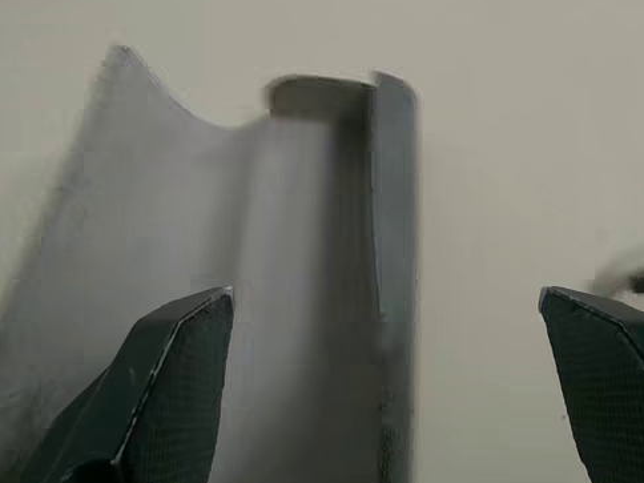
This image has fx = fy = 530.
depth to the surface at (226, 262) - 0.184 meters
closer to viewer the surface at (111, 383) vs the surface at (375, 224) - the surface at (111, 383)
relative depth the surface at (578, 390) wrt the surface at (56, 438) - 0.026 meters
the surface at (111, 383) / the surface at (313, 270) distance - 0.115 meters
